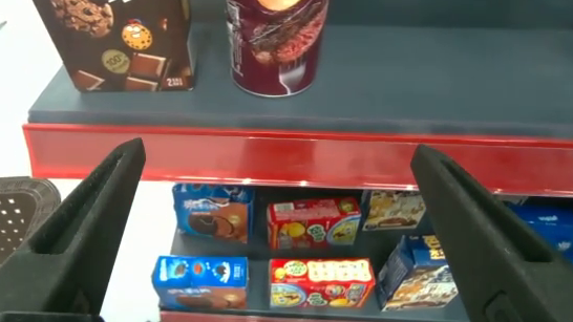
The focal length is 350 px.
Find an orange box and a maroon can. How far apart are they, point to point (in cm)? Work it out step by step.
Orange box: pixel (310, 282), depth ≈ 49.7 cm
Maroon can: pixel (277, 7), depth ≈ 20.2 cm
Gap in the image plane ≈ 26.6 cm
Depth gap = 49.7 - 20.2 = 29.5 cm
Distance = sqrt(gap in the image plane^2 + depth gap^2) = sqrt(26.6^2 + 29.5^2) = 39.7 cm
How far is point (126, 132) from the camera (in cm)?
23.2
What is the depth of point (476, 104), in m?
0.26
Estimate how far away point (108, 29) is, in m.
0.22
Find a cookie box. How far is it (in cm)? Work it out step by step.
Location: (198, 282)
Edge pixels: (153, 282), (247, 282)
Span in the image = 247 - 153 = 94 px
True span ≈ 13.5 cm
Distance from the camera = focal length * true span / span in the image = 350 * 13.5 / 94 = 50.3 cm
